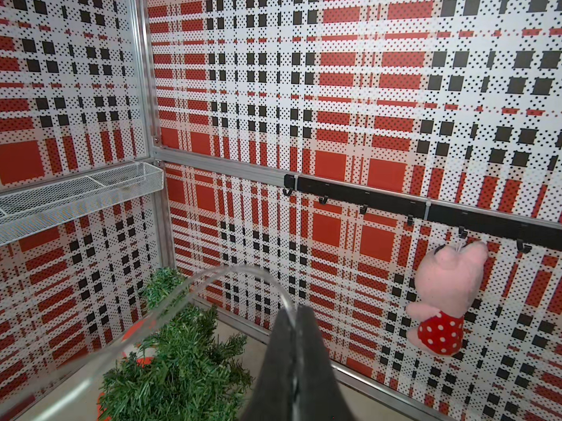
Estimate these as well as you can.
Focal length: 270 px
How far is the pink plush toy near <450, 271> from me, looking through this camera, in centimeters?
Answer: ~43.1 centimeters
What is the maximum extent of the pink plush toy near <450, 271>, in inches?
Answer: ~7.1 inches
